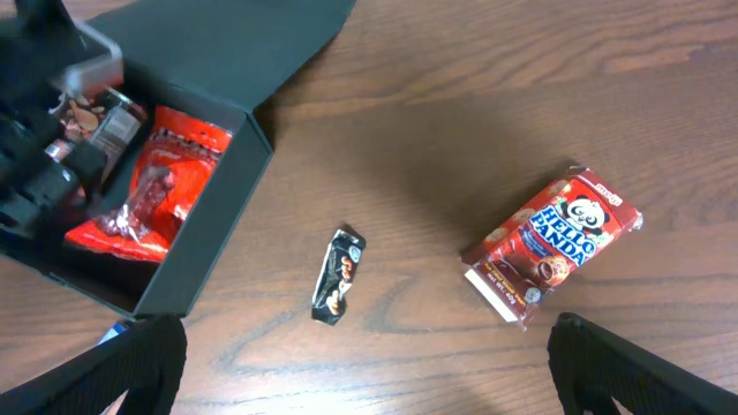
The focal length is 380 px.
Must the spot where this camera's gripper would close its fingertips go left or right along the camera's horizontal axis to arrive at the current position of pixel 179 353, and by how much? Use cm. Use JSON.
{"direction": "left", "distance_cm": 4.7}

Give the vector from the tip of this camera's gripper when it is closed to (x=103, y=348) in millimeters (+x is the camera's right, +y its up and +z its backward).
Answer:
(-51, 7, 23)

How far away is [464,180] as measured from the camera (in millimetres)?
375

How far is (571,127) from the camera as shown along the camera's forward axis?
38.9 cm

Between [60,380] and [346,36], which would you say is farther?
[346,36]

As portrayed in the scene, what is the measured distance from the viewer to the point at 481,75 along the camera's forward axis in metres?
0.407

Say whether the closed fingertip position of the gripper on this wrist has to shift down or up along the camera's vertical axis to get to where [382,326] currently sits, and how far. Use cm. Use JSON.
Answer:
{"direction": "down", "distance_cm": 7.5}

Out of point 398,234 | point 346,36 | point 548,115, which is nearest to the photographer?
point 398,234

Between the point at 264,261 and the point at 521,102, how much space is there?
1.024 feet

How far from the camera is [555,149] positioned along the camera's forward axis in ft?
1.257

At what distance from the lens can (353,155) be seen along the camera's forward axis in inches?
15.09

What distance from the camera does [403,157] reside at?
382 mm

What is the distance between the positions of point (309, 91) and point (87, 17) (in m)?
0.285

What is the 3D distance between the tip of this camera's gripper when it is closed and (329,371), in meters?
0.261

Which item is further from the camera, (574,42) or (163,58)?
(574,42)

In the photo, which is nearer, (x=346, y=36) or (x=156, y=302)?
(x=156, y=302)

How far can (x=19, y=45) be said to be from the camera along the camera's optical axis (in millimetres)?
218

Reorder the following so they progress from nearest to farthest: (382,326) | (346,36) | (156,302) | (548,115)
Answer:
(156,302) → (382,326) → (548,115) → (346,36)

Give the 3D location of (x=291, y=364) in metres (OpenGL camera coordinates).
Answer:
(-0.066, -0.141, -0.331)

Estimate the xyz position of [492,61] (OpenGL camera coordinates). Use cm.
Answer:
(14.1, 15.9, -41.2)

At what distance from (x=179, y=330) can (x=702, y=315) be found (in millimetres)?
436

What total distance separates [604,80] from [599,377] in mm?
428

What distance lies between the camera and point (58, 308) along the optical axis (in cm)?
34.6

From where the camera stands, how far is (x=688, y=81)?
1.322 feet

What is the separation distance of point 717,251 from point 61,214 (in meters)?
0.545

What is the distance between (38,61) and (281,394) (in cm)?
29.8

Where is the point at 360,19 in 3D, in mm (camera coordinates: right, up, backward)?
(-6, 215, -429)
